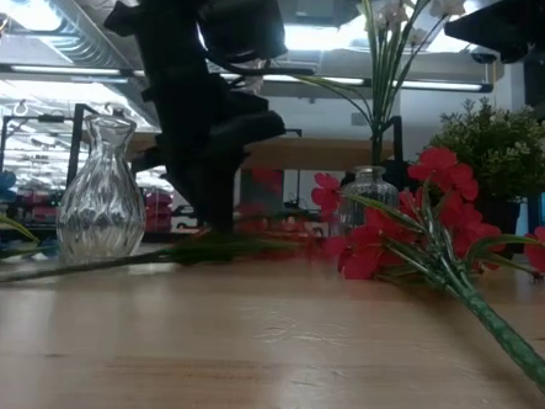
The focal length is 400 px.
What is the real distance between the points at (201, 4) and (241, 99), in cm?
8.9
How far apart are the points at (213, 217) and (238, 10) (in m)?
0.182
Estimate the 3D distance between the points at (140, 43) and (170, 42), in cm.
2.8
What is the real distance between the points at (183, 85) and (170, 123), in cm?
3.5
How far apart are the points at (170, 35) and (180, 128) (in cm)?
7.9
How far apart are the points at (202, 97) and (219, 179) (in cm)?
7.4
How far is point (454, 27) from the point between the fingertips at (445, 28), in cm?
1.0
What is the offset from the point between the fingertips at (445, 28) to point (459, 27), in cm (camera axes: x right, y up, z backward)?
1.0, -0.3, 1.0
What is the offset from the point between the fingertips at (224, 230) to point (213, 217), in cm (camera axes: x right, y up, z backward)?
-0.8, 1.4, 1.4
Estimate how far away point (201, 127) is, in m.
0.350
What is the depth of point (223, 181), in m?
0.374
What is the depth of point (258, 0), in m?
0.334
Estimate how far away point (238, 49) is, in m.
0.357
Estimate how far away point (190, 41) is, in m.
0.347
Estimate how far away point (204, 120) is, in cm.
35.1
